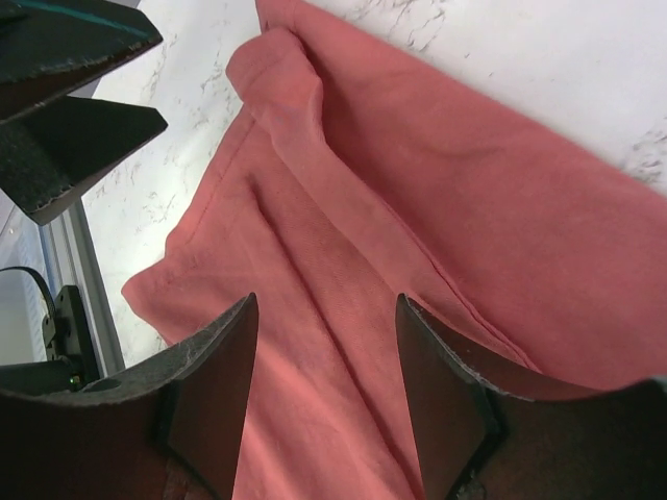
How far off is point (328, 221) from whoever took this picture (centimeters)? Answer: 21.0 cm
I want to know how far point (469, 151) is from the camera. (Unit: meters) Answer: 0.166 m
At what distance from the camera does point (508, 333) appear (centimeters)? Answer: 15.2 cm
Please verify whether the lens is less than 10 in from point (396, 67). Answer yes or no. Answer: yes
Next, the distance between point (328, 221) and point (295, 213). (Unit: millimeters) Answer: 24 mm
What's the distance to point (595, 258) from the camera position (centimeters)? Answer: 13.9 cm
